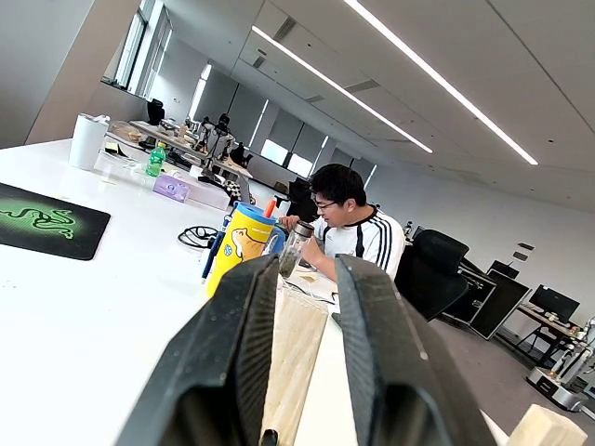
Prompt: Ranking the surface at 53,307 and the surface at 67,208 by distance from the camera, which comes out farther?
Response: The surface at 67,208, by depth.

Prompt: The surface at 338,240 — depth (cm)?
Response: It's about 122.3 cm away.

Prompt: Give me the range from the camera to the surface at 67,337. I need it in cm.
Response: Estimated at 34.1 cm.

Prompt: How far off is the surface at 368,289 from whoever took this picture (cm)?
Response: Estimated at 7.0 cm.

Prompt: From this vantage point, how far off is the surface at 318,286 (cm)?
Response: The depth is 90.6 cm.

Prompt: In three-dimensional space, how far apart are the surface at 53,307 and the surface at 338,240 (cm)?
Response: I'd say 98.5 cm.

